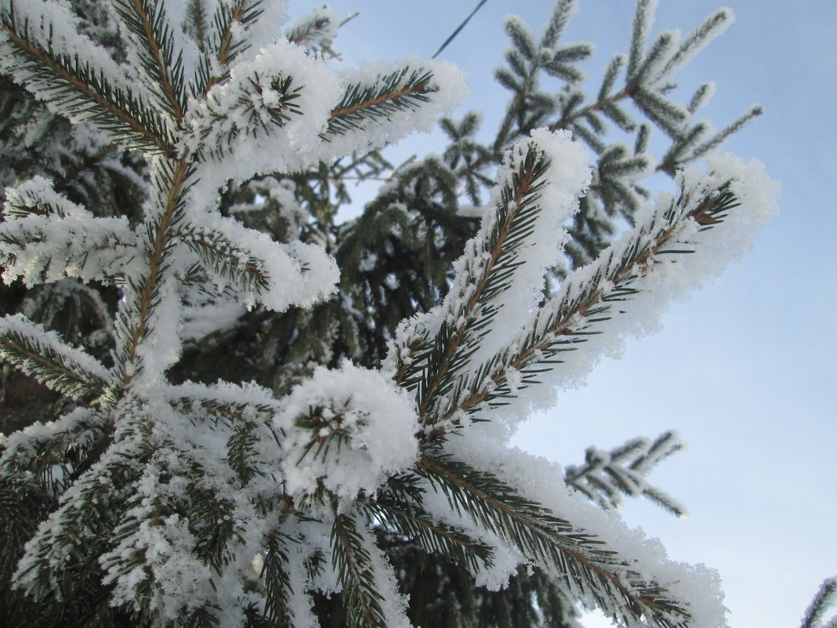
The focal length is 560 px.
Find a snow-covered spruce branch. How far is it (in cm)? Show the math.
Position in the image: (625, 281)
Opposite edges: (439, 422), (762, 176)
Apparent span = √((762 − 439)² + (422 − 176)²) = 406 px
True span ≈ 15.7 cm
Depth = focal length × true span / apparent span = 560 × 15.7 / 406 = 21.7 cm
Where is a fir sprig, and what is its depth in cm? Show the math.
Position in the image: (587, 302)
Opposite edges: (441, 422), (725, 186)
Apparent span = √((725 − 441)² + (422 − 186)²) = 369 px
True span ≈ 14.6 cm
Depth = focal length × true span / apparent span = 560 × 14.6 / 369 = 22.2 cm
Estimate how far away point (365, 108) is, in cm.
28.5
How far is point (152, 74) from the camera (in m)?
0.258
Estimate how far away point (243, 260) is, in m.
0.275
